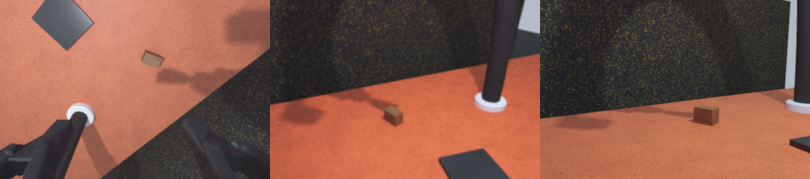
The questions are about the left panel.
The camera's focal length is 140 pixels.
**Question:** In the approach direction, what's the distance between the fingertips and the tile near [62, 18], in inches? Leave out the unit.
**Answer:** 11.5

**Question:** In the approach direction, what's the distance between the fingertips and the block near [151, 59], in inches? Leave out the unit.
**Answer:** 10.4

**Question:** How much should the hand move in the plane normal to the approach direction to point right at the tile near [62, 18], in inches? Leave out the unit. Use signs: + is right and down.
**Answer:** [-6.2, -2.5]

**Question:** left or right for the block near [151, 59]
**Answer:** right

